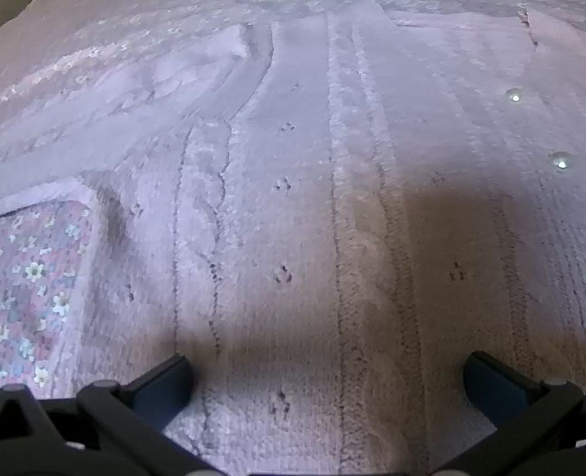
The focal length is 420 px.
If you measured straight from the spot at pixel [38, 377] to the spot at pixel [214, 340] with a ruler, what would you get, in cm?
8.2 centimetres
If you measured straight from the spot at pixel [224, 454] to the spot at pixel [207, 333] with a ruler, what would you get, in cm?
4.6 centimetres
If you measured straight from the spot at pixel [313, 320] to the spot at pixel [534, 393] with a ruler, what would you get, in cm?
8.3 centimetres
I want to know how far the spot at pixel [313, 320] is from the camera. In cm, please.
15.0 centimetres
